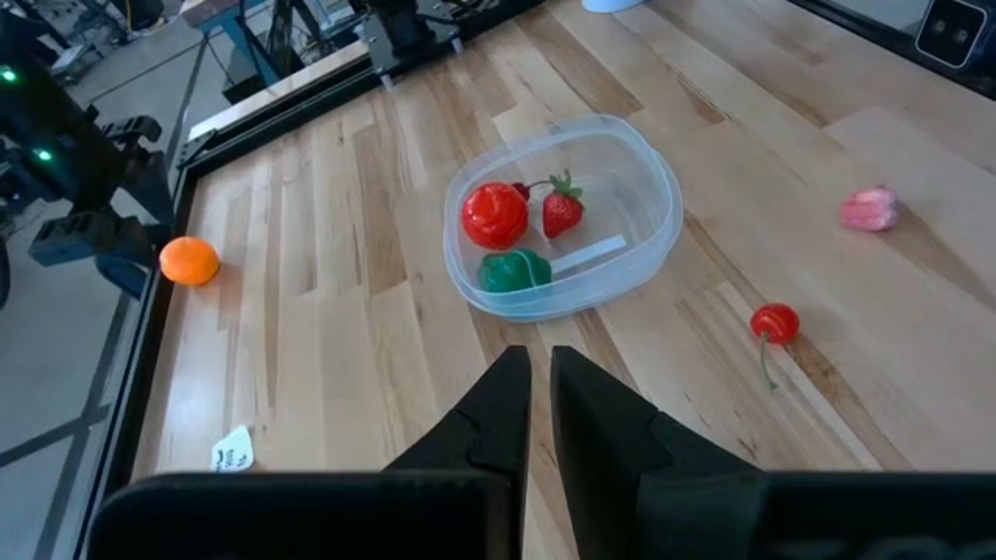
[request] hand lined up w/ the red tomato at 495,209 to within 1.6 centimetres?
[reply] No
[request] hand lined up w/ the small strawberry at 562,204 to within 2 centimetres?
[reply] No
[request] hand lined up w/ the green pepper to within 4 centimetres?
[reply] No
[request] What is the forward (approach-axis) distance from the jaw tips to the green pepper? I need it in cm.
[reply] 24.2 centimetres
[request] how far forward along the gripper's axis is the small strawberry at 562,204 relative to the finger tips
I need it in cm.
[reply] 29.6 centimetres
